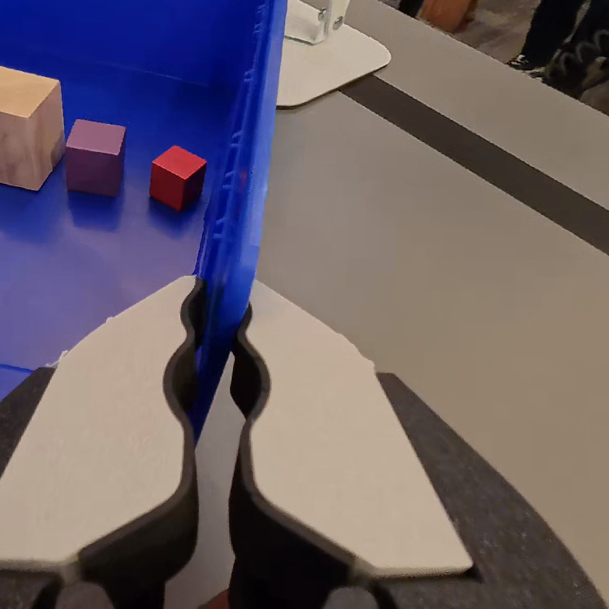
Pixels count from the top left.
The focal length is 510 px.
Operator: Pick the nearer of point x=536, y=290 and point x=256, y=556. Format: JSON
Robot: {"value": "point x=256, y=556"}
Operator: Would you say point x=2, y=510 sits under 10 centimeters away from the camera? Format: JSON
Robot: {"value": true}
Operator: How much distance separates the camera from point x=89, y=323? Report lengths in cm. Format: JSON
Robot: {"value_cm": 19.8}
Operator: In this picture, how far from the camera is point x=477, y=545? Report lengths in cm. Format: JSON
Robot: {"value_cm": 7.0}
Operator: What is the distance between the camera and point x=370, y=544? Report lengths in cm. Format: JSON
Robot: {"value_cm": 6.7}
